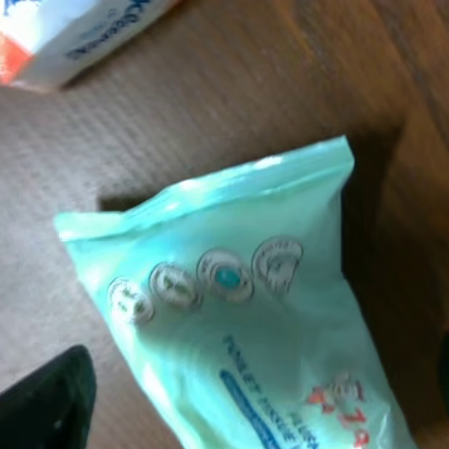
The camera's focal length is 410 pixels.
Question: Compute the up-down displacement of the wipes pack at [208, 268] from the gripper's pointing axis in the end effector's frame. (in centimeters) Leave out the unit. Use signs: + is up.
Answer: 1.8

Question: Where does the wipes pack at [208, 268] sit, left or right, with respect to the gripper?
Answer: left

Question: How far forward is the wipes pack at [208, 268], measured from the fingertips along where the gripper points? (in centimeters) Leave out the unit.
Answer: 1.7

